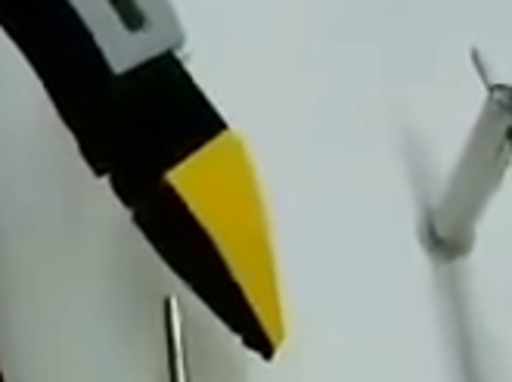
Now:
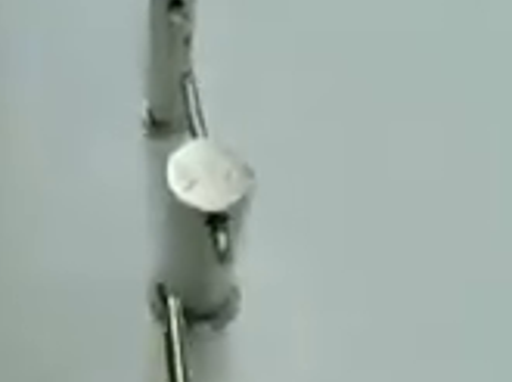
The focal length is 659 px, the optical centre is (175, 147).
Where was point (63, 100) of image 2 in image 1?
[319, 212]
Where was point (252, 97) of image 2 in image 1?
out of view
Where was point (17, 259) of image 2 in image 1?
out of view
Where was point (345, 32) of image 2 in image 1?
out of view
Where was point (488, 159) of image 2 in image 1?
out of view
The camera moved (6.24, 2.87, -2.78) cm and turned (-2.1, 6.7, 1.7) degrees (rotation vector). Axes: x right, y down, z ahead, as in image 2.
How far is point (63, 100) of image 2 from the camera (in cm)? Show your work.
Same point in image 1: (319, 212)
Lens distortion: small
Corrected for the turn = (319, 212) rotated by (2.1, -6.7, -1.7) degrees = (241, 184)
Shift in x = 241 - 63 = 178 px
Pixels from centre = 241 - 175 = 66 px
Depth = (focal length × move right - pixels from centre × move ahead) / shift = (659 × 6.24 - 66 × (-2.78)) / 178 = (4112.16 - (-183.48)) / 178 = 4295.64 / 178 = 24.1 cm
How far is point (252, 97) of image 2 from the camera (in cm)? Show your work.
Same point in image 1: out of view, so can't triangulate
Depth ≈ 24.1 cm
